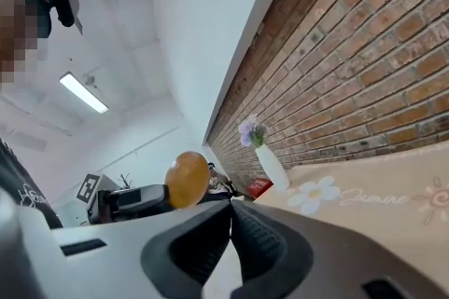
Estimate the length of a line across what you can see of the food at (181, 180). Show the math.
Actual size ≈ 6.4 cm
Edges: (165, 184), (208, 175)
Apparent size = √((208 − 165)² + (184 − 175)²) = 44 px
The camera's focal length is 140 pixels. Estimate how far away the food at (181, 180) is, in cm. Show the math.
Depth = focal length × actual size / apparent size = 140 × 6.4 / 44 = 20.4 cm
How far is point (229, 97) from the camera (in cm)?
130.2
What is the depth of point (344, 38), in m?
0.352
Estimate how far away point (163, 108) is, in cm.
342.1
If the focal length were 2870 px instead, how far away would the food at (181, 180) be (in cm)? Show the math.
Depth = focal length × actual size / apparent size = 2870 × 6.4 / 44 = 417.5 cm
